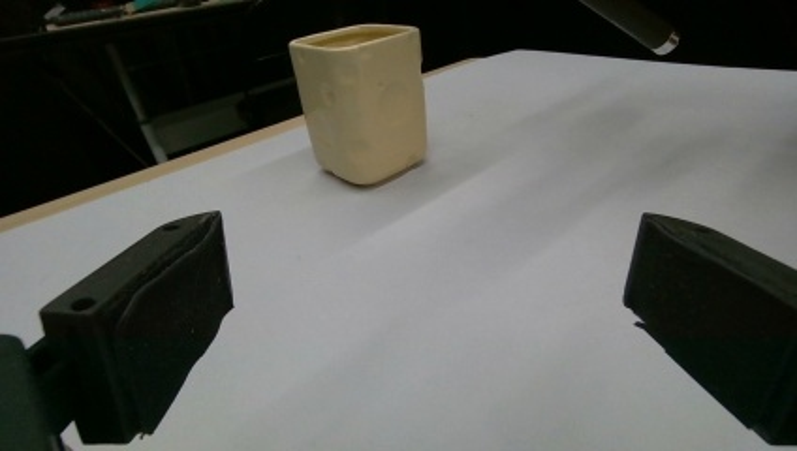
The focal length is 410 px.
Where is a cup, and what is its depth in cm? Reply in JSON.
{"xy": [363, 100], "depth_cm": 29.4}
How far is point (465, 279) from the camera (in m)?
0.236
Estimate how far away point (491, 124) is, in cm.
42.7
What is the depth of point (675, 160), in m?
0.328
